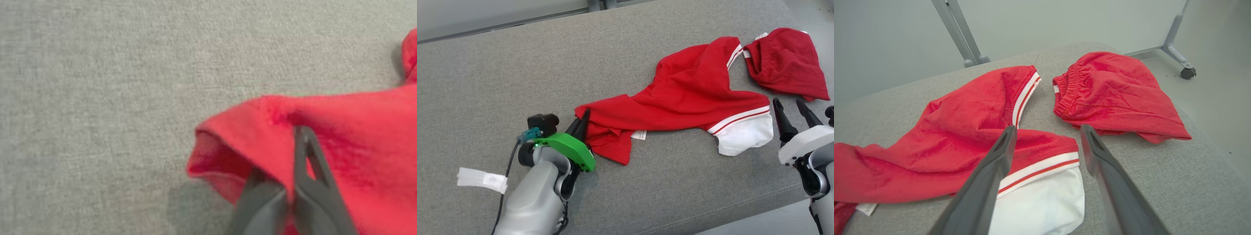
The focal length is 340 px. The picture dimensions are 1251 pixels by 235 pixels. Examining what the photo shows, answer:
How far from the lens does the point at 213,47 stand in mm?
188

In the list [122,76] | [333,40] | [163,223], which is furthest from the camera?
[333,40]

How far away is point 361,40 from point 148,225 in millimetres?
204

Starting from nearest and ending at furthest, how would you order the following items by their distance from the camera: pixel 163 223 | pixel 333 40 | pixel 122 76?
pixel 163 223, pixel 122 76, pixel 333 40

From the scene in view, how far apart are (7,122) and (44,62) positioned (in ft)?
0.100

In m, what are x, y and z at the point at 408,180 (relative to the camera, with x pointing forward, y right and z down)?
(0.140, 0.092, 0.029)

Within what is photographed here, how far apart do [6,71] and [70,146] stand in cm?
4.0

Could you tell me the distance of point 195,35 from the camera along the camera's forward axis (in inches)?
7.44

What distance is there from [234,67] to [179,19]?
4.1cm

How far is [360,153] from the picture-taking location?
0.467 ft

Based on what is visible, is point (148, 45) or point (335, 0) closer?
point (148, 45)

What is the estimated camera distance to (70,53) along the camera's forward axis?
0.527 feet

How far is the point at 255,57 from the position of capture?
193 mm

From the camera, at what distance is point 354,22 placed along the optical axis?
0.836 feet

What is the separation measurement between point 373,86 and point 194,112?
130 millimetres

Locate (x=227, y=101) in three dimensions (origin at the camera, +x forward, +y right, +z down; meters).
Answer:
(0.170, 0.010, -0.008)

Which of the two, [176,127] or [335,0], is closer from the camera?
[176,127]

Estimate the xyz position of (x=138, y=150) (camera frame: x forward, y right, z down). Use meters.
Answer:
(0.144, -0.027, 0.013)

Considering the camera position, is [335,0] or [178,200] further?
[335,0]

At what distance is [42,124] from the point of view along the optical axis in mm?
140

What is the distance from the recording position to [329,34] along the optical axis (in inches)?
9.12

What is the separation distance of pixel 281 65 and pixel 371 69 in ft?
0.259

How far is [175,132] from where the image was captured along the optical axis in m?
0.153
